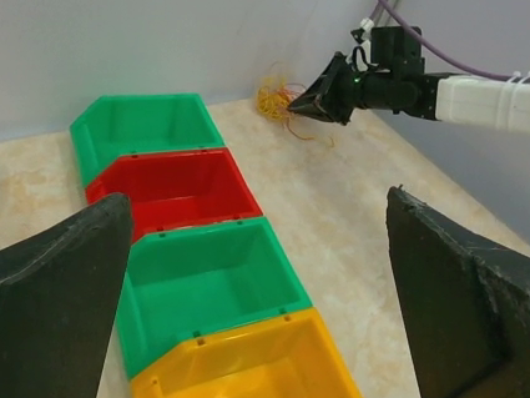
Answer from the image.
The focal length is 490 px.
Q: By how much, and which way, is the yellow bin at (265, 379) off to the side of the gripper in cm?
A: right: 1.0 cm
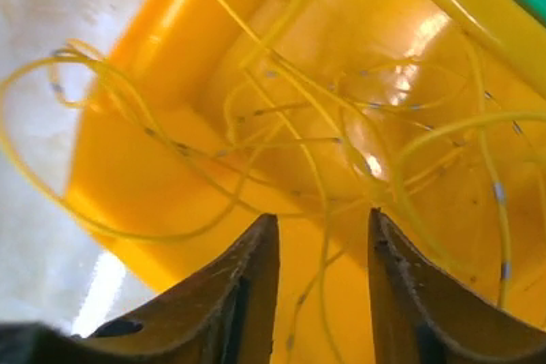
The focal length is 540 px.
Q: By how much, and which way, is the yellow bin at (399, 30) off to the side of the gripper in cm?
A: right: 2.6 cm
